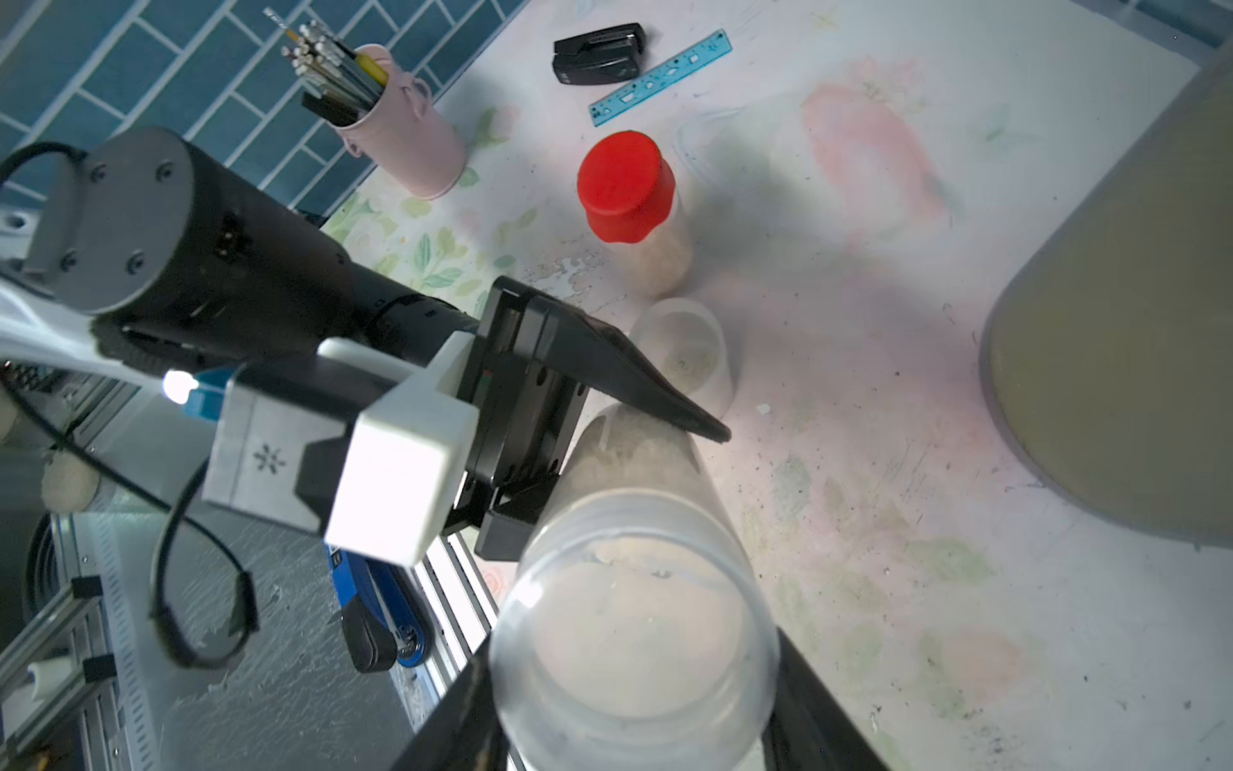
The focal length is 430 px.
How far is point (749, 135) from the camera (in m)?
0.43
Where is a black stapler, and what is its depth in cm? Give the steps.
Pixel: (597, 57)
Edges: (552, 67), (644, 48)
Size in pixels = sqrt((644 - 552)**2 + (67 - 48)**2) = 94 px
True size ~ 10.4 cm
Distance from the camera = focal length * true size / size in pixels = 430 * 10.4 / 94 = 47.6 cm
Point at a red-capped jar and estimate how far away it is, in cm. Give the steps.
Pixel: (627, 183)
Edges: (594, 231), (679, 199)
Size in pixels = sqrt((679 - 594)**2 + (231 - 199)**2) = 91 px
True size ~ 6.8 cm
Distance from the camera = focal length * true size / size in pixels = 430 * 6.8 / 91 = 32.1 cm
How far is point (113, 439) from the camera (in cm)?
64.7
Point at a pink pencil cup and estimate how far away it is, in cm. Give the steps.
Pixel: (404, 135)
Edges: (369, 158), (429, 89)
Size in pixels = sqrt((429 - 369)**2 + (158 - 89)**2) = 91 px
True size ~ 10.0 cm
Distance from the camera = focal length * true size / size in pixels = 430 * 10.0 / 91 = 47.3 cm
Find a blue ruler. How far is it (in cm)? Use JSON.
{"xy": [708, 49], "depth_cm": 46.6}
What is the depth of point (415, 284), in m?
0.53
